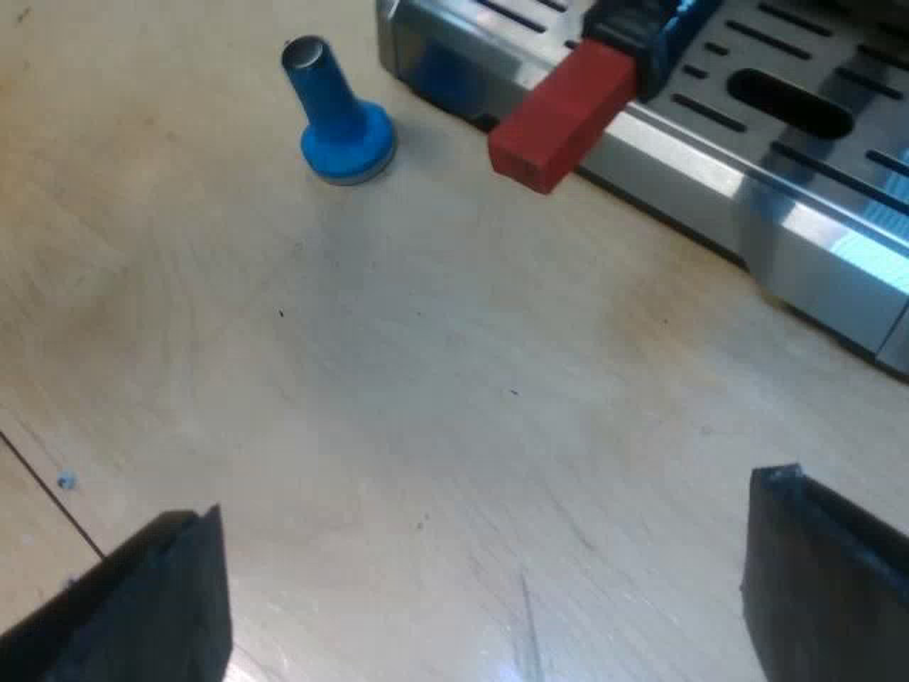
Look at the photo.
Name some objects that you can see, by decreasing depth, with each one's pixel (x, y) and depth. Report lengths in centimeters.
- blue coffee tamper: [347, 139]; 45.5 cm
- silver metal drip tray: [779, 138]; 35.6 cm
- red rectangular block: [548, 134]; 25.2 cm

